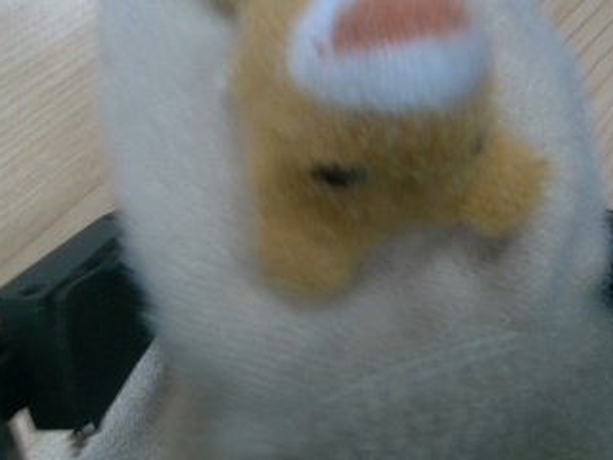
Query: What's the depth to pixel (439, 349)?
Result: 2.4 inches
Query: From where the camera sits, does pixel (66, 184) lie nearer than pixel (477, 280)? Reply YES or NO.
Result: NO
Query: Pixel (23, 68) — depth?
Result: 4.7 inches
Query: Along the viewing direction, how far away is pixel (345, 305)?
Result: 2.4 inches
